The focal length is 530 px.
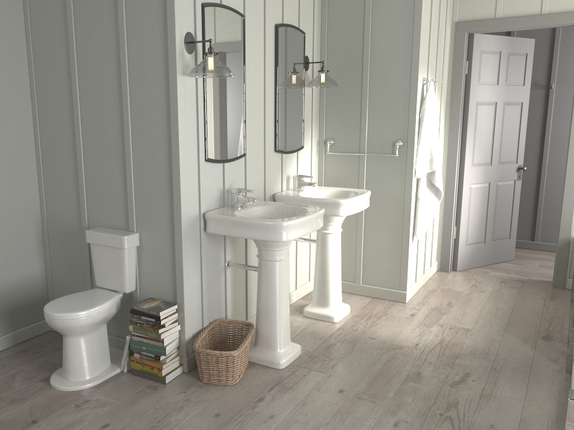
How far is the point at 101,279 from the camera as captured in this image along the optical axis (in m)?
3.05

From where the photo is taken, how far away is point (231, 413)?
8.48ft

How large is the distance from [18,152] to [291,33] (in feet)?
6.44

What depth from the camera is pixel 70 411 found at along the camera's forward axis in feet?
8.39

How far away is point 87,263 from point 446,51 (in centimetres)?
337

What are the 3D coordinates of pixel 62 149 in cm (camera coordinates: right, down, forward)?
(-137, -40, 318)

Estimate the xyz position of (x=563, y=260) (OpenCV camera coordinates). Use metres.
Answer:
(2.27, 0.37, 4.55)

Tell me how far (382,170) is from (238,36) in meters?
1.57

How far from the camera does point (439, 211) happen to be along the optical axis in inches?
195

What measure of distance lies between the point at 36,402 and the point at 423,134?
307 cm

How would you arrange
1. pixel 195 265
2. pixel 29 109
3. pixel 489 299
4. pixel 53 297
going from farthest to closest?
pixel 489 299 → pixel 53 297 → pixel 29 109 → pixel 195 265

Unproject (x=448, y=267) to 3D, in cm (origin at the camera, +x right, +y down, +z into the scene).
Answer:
(147, 48, 499)

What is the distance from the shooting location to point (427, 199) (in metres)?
4.15

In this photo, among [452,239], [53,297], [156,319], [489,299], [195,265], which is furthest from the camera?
[452,239]

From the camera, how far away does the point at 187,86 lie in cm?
276

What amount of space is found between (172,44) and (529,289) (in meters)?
3.54

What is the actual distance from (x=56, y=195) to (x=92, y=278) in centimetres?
58

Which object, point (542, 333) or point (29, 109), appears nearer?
point (29, 109)

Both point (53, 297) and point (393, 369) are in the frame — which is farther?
point (53, 297)

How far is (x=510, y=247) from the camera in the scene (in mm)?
5388

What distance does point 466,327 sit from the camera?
3724mm

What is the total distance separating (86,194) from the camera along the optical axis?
10.3ft

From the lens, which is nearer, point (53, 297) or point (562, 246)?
point (53, 297)
